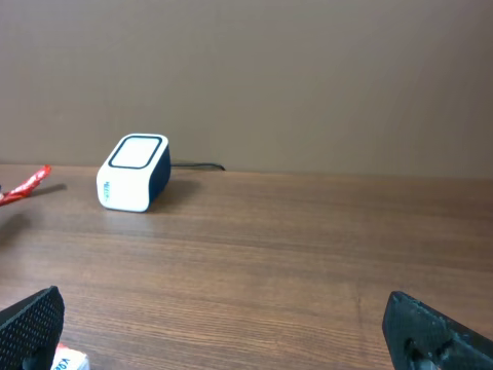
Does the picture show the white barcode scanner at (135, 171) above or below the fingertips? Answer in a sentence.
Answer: In the picture, the white barcode scanner at (135, 171) is above the fingertips.
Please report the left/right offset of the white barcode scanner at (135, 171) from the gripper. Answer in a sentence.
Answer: Lining my fingers up with the white barcode scanner at (135, 171) takes a sideways move of 13.6 centimetres left.
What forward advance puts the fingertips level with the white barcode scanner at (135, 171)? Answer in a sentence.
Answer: Counting only the direction the gripper points, the white barcode scanner at (135, 171) is ahead of the jaw tips by 39.1 centimetres.
